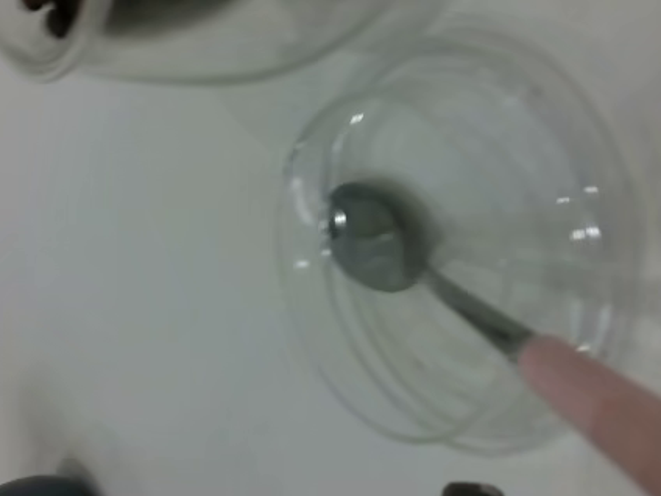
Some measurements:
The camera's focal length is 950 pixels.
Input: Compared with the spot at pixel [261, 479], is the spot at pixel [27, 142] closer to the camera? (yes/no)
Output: no
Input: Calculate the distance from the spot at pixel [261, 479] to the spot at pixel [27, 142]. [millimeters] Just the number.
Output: 194
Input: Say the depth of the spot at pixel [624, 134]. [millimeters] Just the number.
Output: 173
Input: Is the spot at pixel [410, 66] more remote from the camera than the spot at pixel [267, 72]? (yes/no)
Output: no
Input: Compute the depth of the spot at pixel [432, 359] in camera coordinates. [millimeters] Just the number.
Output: 226
